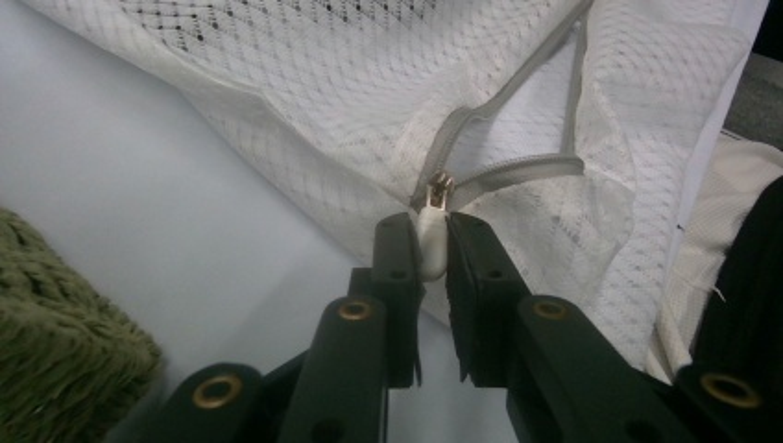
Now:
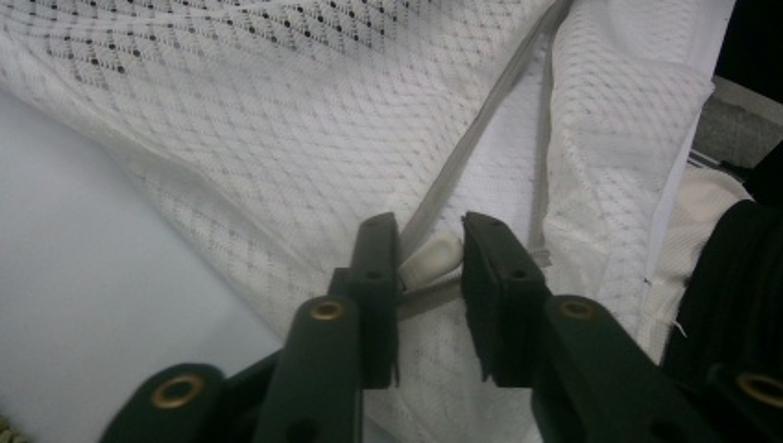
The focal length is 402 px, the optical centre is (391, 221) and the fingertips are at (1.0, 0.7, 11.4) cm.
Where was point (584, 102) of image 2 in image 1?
[616, 58]
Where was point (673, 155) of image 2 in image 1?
[706, 111]
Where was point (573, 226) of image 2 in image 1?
[601, 167]
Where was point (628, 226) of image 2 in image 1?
[661, 174]
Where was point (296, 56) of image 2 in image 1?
[346, 26]
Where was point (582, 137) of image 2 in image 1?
[613, 89]
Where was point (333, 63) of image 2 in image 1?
[377, 38]
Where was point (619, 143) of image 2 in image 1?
[650, 96]
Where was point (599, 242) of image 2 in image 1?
[628, 182]
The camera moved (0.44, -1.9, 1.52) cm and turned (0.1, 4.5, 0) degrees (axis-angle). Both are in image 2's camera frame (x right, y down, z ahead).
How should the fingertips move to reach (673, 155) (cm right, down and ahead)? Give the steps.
Same point in image 1: (706, 111)
Lens distortion: small
Corrected for the turn = (706, 111) rotated by (-0.1, -4.5, 0) degrees = (658, 118)
Parallax in y = 118 − 155 = -37 px
Pixels from centre = 118 − 221 = -103 px
Depth = (focal length × move down − pixels from centre × move ahead) ÷ parallax = (402 × (-1.9) − (-103) × 1.52) ÷ (-37) = (-763.8 − (-156.56)) ÷ (-37) = -607.24 ÷ (-37) = 16.4 cm
Right of the camera = (x − centre x) × depth ÷ focal length = (673 − 391) × 16.4 ÷ 402 = 11.5 cm
Down from the camera = (y − centre y) × depth ÷ focal length = (155 − 221) × 16.4 ÷ 402 = -2.7 cm
From the fingertips = (right, down, depth) − fingertips = (11.5, -2.7, 16.4) − (1.0, 0.7, 11.4) = (10.5, -3.4, 5.0) cm
Between the fingers? no
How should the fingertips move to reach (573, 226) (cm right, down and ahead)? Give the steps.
Same point in image 1: (601, 167)
Lens distortion: small
Corrected for the turn = (601, 167) rotated by (-0.1, -4.5, 0) degrees = (562, 170)
Parallax in y = 170 − 226 = -56 px
Pixels from centre = 170 − 221 = -51 px
Depth = (focal length × move down − pixels from centre × move ahead) ÷ parallax = (402 × (-1.9) − (-51) × 1.52) ÷ (-56) = (-763.8 − (-77.52)) ÷ (-56) = -686.28 ÷ (-56) = 12.3 cm
Right of the camera = (x − centre x) × depth ÷ focal length = (573 − 391) × 12.3 ÷ 402 = 5.6 cm
Down from the camera = (y − centre y) × depth ÷ focal length = (226 − 221) × 12.3 ÷ 402 = 0.2 cm
From the fingertips = (right, down, depth) − fingertips = (5.6, 0.2, 12.3) − (1.0, 0.7, 11.4) = (4.6, -0.5, 0.9) cm
Between the fingers? maybe
